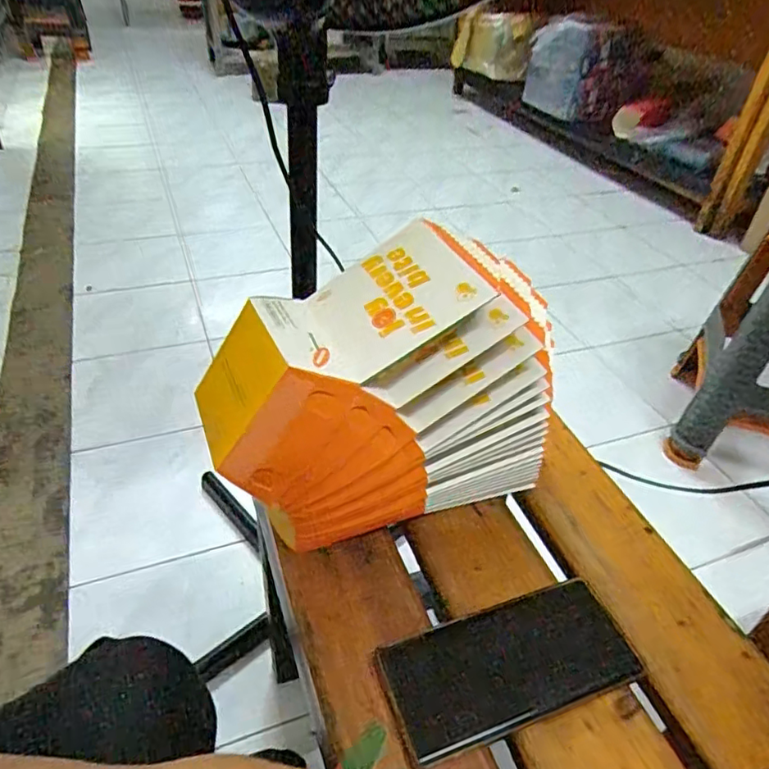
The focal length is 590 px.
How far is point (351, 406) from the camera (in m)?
0.381
